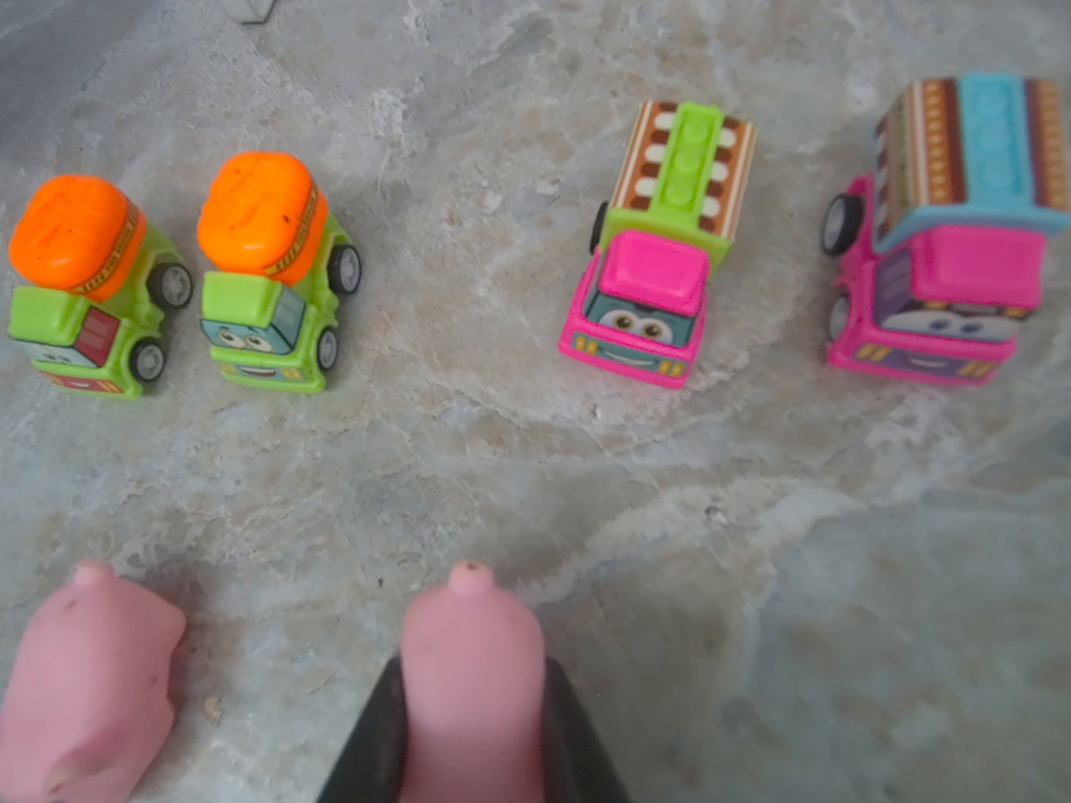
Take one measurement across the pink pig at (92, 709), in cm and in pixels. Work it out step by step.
Actual span ≈ 3.4 cm
Opposite edges: (17, 656), (155, 754)
Span in pixels = √((155 - 17)² + (754 - 656)²) = 169 px
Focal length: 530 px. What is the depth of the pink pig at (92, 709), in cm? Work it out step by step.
Depth = focal length · actual span / span in pixels = 530 · 3.4 / 169 = 10.7 cm
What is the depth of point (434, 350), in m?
0.14
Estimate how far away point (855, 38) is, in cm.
14.8
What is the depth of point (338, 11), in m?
0.19
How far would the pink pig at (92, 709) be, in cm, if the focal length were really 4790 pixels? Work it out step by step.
Depth = focal length · actual span / span in pixels = 4790 · 3.4 / 169 = 96.4 cm
